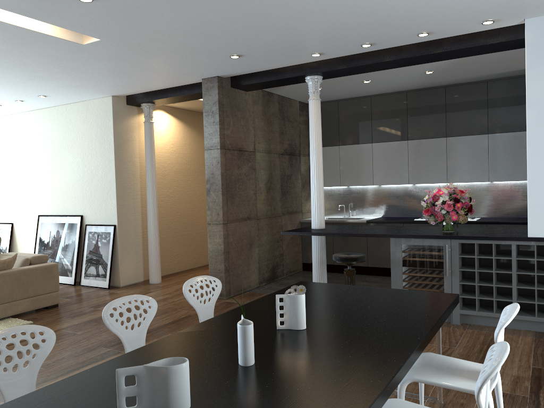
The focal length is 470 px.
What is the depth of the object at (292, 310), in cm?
253.4
